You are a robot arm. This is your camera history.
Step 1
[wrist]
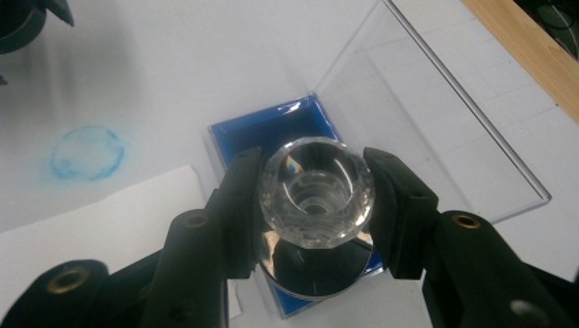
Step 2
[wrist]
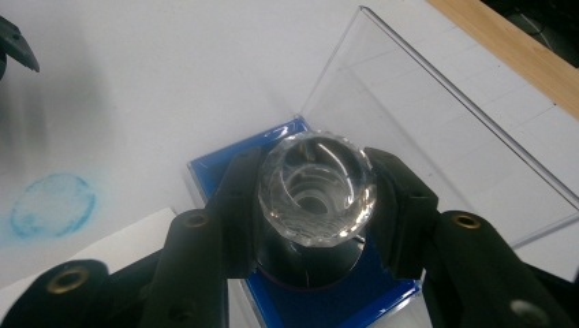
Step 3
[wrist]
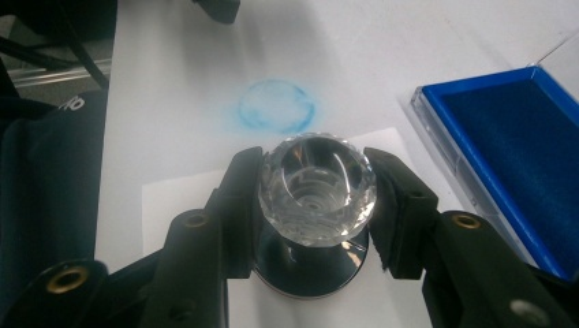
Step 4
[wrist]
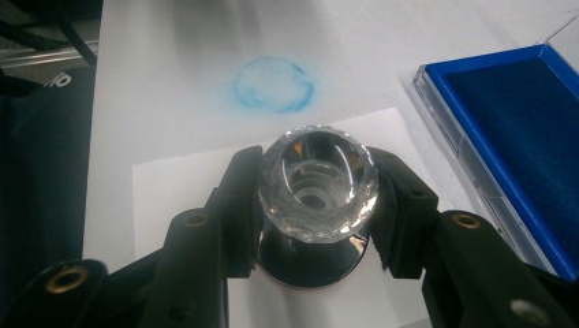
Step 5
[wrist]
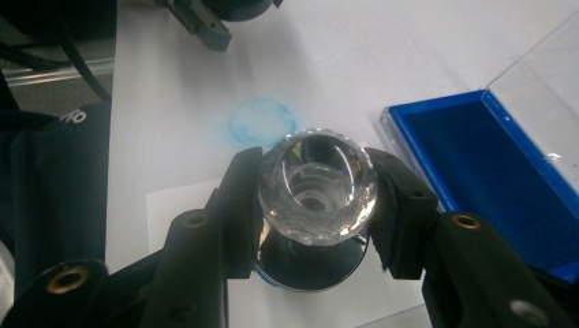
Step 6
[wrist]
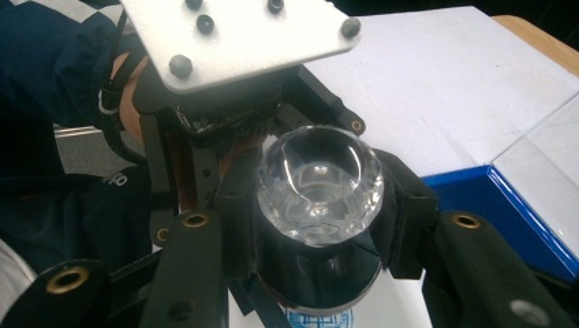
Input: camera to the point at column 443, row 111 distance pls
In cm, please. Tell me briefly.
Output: Roughly 31.5 cm.
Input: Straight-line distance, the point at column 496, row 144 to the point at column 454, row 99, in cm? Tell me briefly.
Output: That's roughly 7.1 cm.
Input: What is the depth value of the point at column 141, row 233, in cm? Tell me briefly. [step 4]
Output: Roughly 13.6 cm.
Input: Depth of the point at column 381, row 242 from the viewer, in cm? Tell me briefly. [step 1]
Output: I'd estimate 8.8 cm.
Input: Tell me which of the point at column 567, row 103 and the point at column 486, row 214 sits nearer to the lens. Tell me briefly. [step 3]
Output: the point at column 486, row 214
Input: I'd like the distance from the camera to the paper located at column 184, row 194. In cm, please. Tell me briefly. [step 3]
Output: 15.7 cm from the camera.
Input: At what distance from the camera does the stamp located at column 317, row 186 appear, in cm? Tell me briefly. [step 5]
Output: It's about 9.4 cm away.
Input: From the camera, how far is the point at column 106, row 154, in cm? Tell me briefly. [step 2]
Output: 20.8 cm.
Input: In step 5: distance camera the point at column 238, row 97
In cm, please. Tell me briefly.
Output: 22.8 cm from the camera.
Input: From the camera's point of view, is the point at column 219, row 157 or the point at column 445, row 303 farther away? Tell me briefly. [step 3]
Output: It's the point at column 219, row 157.
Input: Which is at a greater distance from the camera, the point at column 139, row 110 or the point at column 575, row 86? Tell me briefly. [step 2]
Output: The farther one is the point at column 575, row 86.
